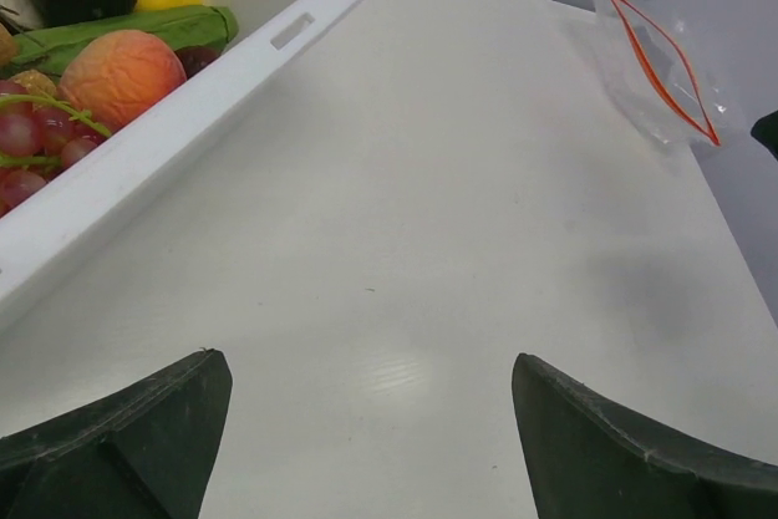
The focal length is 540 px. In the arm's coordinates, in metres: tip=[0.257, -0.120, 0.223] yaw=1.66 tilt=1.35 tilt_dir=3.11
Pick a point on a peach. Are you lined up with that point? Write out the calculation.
Peach: at (123, 72)
Going straight down, the gripper lands at: (213, 462)
Gap right in the picture ≈ -0.091 m
Gap up in the picture ≈ 0.172 m
Picture right, in the arm's axes = (cos(yaw), sin(yaw)) = (cos(1.66), sin(1.66)) = (-0.089, 0.996)
Picture up, in the arm's axes = (-sin(yaw), cos(yaw)) = (-0.996, -0.089)
Move = gap right × picture right + gap up × picture up = -0.091 × (-0.089, 0.996) + 0.172 × (-0.996, -0.089) = (-0.163, -0.106) m
Target = tip + move = (0.257, -0.120) + (-0.163, -0.106) = (0.094, -0.226) m
Length of the move = √((-0.163)² + (-0.106)²) = 0.194 m
Lined up (within 0.02 m)? 0.194 ≥ 0.02, so no
